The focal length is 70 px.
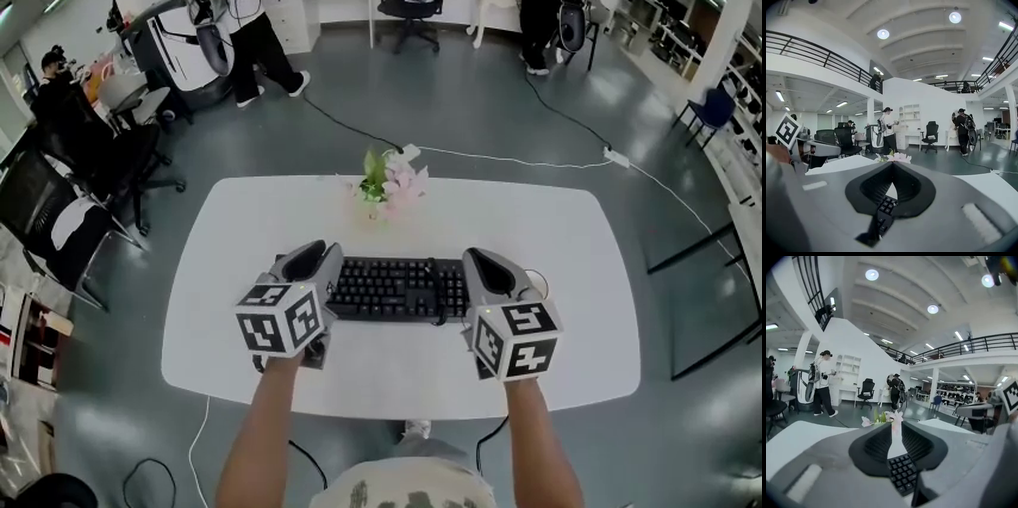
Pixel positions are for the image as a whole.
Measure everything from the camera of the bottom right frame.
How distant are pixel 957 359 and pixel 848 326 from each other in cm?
472.6

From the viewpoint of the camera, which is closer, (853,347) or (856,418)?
(856,418)

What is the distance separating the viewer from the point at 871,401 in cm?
301.1

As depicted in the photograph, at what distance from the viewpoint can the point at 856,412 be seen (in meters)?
2.029

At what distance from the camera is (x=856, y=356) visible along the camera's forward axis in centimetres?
266.5

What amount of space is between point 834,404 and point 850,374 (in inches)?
47.73

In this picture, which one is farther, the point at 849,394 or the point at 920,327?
the point at 920,327

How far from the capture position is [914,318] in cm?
380.0

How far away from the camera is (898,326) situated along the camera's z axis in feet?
15.107

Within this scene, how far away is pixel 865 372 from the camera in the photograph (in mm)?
2855

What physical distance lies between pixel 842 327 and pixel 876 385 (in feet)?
9.419

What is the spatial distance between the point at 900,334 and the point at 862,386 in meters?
5.126

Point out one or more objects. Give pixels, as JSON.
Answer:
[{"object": "keyboard", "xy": [903, 475]}]

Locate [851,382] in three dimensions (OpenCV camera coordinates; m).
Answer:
(-1.543, 0.006, 2.629)

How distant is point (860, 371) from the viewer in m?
2.774

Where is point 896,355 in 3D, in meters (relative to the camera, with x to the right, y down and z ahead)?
(0.306, -1.718, 4.772)

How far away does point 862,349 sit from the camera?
2.757m
